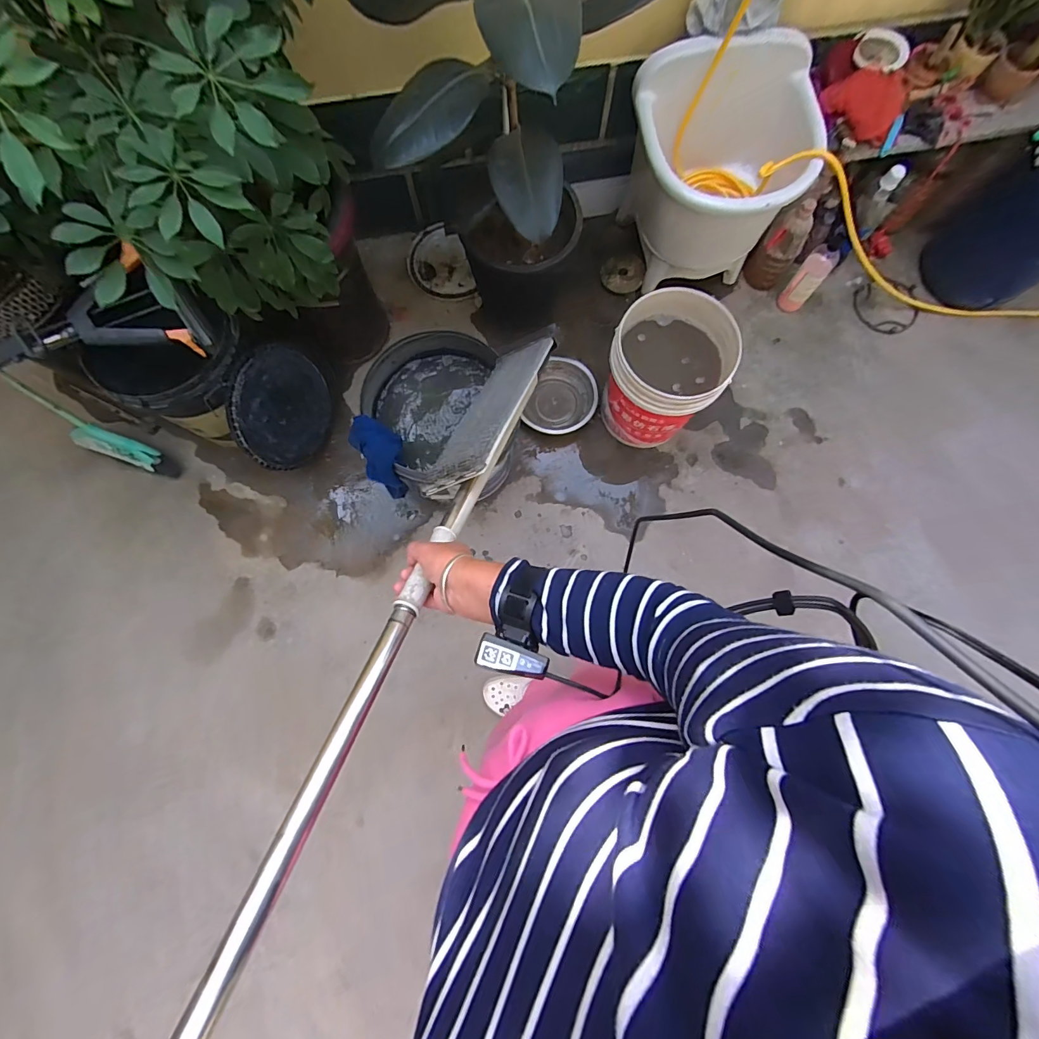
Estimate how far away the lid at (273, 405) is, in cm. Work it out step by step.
Opposite edges: (280, 342), (280, 470)
Actual size ≈ 36.9 cm
Size in pixels = 470 − 342 = 128 px
Focal length ≈ 450 px
Depth = focal length × actual size ÷ size in pixels = 450 × 36.9 ÷ 128 = 129.7 cm
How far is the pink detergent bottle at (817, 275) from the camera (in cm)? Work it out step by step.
Opposite edges: (845, 238), (781, 311)
Actual size ≈ 31.1 cm
Size in pixels = √((845 − 781)² + (311 − 238)²) = 97 px
Depth = focal length × actual size ÷ size in pixels = 450 × 31.1 ÷ 97 = 144.3 cm
